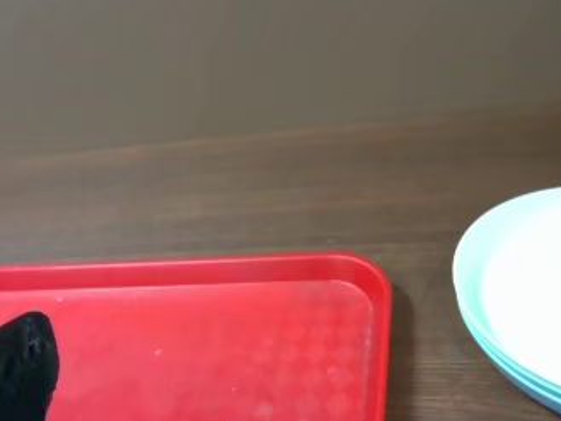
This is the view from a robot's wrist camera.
Please report the left/right offset of the red tray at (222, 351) from the gripper. Left: 6.4cm.
Camera-to-red tray range? 34.6cm.
